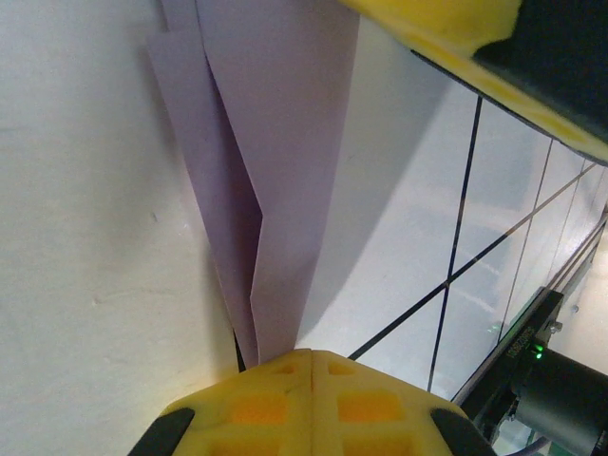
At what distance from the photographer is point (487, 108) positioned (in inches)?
5.17

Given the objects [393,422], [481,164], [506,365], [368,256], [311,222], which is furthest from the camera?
[506,365]

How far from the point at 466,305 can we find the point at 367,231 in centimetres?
11.2

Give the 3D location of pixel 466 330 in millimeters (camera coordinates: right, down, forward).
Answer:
(88, 54, 201)

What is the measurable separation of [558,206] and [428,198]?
0.197m

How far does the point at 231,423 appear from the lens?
61 mm

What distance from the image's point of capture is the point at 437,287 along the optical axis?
0.495 ft

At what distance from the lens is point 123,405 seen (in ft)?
0.218

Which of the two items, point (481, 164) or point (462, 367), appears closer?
point (481, 164)

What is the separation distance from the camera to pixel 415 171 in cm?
11.1

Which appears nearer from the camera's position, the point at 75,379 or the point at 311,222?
the point at 75,379

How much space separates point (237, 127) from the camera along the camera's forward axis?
6.4 cm

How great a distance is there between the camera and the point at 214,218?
66mm

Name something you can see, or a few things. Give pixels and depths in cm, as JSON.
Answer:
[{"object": "lavender paper", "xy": [276, 190], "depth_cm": 7.4}]

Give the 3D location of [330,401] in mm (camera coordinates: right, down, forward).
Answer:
(5, 31, 67)

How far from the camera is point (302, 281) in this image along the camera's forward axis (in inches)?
3.43
